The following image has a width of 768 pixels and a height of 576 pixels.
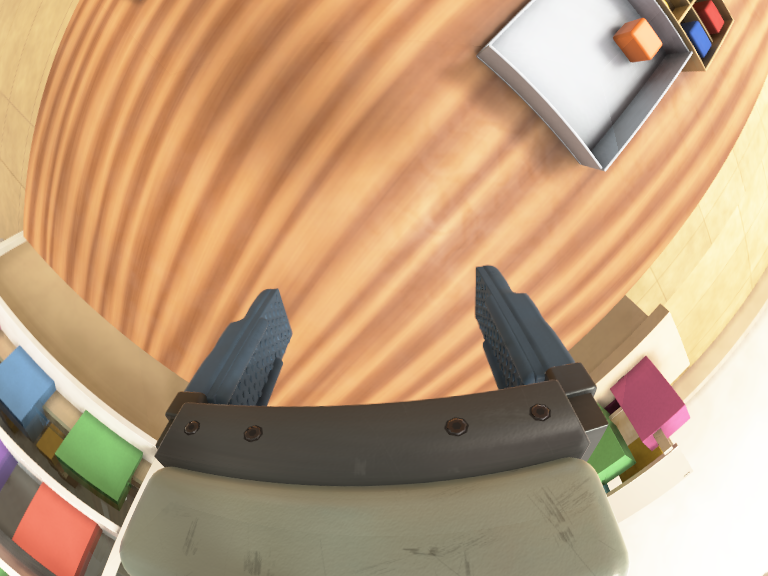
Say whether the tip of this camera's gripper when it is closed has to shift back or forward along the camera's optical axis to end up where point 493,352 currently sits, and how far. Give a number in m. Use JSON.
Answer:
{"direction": "back", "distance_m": 0.032}

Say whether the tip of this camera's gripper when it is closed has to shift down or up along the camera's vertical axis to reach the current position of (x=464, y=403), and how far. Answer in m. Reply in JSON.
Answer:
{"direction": "down", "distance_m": 0.017}

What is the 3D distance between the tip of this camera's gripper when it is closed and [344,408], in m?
0.090

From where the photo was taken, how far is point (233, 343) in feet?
0.359

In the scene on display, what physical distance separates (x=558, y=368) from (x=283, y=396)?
0.446 metres

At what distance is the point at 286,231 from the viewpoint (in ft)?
1.072

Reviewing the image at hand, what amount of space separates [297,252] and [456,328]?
210 mm

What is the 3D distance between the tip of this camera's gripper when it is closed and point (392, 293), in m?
0.207

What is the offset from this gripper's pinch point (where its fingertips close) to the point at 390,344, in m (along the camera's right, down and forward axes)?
(0.011, 0.064, 0.241)

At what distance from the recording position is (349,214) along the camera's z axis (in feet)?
1.043

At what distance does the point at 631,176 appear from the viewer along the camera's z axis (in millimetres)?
281

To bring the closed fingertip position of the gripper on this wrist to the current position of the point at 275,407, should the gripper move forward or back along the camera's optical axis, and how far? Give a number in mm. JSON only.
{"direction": "back", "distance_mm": 86}

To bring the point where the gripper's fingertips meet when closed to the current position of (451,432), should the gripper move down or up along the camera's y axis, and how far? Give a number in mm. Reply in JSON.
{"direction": "down", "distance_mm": 21}

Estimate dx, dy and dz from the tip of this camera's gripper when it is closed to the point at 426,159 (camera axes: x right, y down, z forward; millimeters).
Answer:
(44, -133, 137)

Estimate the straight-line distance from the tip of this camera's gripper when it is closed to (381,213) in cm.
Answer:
18.3

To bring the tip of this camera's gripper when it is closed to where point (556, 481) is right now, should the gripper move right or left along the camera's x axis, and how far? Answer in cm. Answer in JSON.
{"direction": "right", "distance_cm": 3.2}

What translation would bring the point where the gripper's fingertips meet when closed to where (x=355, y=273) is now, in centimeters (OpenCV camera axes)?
(-2.9, -2.3, 19.6)

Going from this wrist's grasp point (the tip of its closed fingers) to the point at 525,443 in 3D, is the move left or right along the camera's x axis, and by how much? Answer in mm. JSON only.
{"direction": "right", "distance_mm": 29}

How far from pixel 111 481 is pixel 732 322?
3.877 metres

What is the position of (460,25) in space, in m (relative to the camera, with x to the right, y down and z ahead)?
(0.073, -0.251, 0.223)
